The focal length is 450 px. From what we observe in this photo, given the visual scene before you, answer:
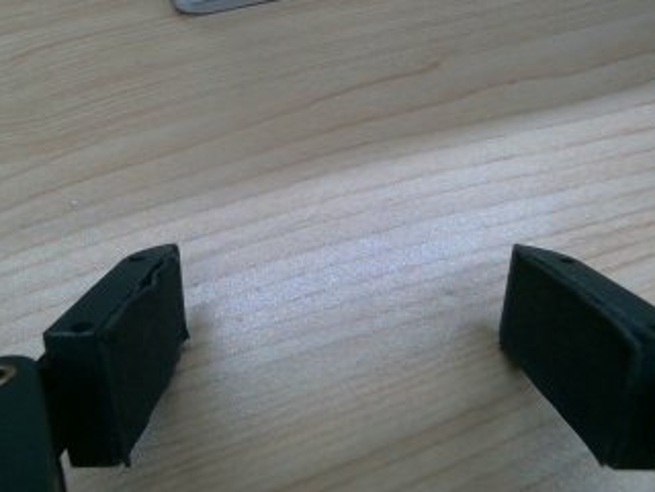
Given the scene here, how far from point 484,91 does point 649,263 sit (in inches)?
2.73

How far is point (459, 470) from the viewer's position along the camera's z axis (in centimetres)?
9.3

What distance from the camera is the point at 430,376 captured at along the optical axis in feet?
0.333

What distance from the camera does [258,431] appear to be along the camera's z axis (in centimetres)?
9.4

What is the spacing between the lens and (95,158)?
0.126 meters

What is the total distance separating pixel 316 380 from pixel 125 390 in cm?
4.7

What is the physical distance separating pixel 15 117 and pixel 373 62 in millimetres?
117

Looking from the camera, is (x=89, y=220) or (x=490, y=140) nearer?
(x=89, y=220)

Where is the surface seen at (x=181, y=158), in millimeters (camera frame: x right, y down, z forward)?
(-43, -26, 128)

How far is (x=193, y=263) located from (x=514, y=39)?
0.444 feet

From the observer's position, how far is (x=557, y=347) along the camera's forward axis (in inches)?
3.06

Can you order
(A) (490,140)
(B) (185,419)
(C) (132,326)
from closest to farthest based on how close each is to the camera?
(C) (132,326) < (B) (185,419) < (A) (490,140)

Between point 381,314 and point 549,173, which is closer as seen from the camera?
point 381,314

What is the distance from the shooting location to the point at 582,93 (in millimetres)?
149

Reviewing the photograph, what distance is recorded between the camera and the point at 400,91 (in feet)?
0.477

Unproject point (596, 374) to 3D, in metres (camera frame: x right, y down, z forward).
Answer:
(0.041, 0.019, 0.070)

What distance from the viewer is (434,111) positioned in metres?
0.142

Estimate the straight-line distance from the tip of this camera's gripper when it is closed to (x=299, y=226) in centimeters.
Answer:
1.7

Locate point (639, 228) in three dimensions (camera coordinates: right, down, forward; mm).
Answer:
(83, -5, 124)

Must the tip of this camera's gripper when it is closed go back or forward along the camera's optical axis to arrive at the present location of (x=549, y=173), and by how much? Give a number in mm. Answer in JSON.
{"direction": "forward", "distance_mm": 18}

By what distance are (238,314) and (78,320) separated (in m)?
0.049

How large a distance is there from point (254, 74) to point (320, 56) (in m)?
0.024

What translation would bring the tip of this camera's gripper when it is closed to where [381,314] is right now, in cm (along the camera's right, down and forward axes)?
(1.1, 0.9, -0.6)

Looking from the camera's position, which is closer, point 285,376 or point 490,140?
point 285,376

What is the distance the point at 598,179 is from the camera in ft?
0.431

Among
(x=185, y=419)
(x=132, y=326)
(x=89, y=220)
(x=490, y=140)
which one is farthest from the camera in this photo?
(x=490, y=140)

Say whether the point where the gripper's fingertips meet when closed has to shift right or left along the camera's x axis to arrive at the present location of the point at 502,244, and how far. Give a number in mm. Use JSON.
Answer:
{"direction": "right", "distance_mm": 43}
